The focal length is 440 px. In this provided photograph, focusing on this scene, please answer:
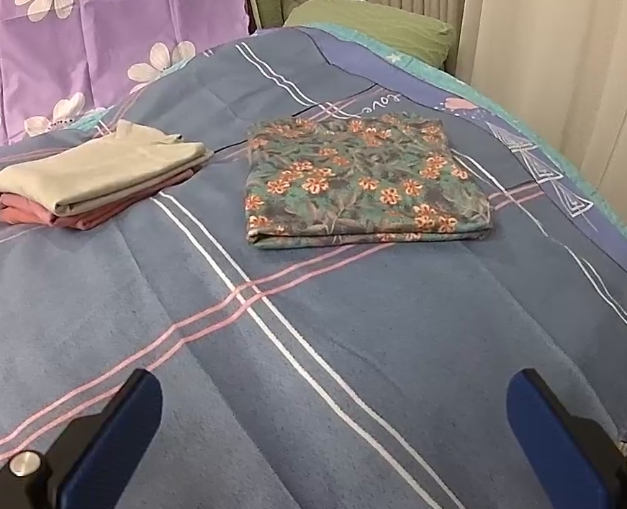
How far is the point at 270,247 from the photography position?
347mm

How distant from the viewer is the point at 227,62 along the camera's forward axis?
76.2 centimetres

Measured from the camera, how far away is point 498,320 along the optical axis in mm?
316

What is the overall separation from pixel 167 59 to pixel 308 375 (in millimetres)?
1053

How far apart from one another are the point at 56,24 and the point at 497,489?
1.26 m

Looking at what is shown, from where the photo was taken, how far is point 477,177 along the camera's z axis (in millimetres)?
459

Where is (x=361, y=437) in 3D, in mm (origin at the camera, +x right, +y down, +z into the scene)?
(27, 105, 238)

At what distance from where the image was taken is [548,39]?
696 millimetres

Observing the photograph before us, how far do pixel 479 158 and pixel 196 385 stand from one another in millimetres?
406

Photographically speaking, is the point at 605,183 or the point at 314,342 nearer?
the point at 314,342

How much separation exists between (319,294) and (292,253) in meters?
0.05

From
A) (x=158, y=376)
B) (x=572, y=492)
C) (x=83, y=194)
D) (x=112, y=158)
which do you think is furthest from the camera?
(x=112, y=158)

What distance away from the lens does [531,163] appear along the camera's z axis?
20.64 inches

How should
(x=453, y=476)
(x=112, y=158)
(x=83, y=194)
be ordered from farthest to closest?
(x=112, y=158)
(x=83, y=194)
(x=453, y=476)

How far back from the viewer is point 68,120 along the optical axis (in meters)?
0.91

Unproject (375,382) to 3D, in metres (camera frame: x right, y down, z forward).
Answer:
(0.038, 0.080, 0.266)

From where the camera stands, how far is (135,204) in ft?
1.47

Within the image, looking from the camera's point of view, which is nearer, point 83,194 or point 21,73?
point 83,194

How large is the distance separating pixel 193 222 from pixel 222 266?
2.80 inches

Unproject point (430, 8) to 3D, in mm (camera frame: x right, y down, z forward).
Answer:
(276, -589, 922)

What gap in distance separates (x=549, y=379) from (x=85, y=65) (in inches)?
45.84

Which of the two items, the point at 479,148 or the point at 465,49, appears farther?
the point at 465,49

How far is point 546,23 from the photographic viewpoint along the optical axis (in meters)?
0.68
